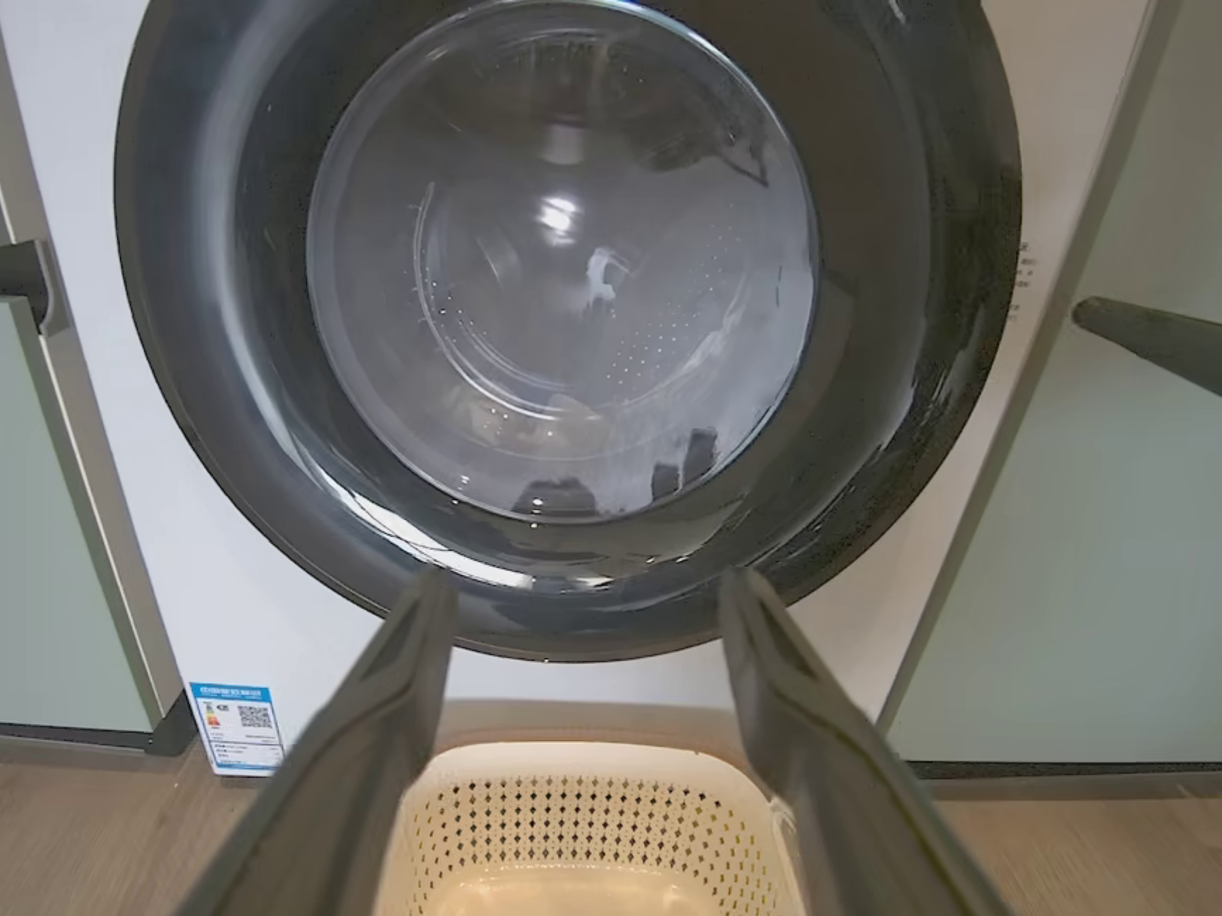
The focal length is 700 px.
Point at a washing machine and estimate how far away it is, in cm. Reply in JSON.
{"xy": [547, 300], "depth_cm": 42.5}
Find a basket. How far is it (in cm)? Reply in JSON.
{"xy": [591, 892], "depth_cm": 55.8}
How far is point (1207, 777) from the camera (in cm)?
72.0
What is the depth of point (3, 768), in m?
0.63
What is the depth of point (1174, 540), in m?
0.50
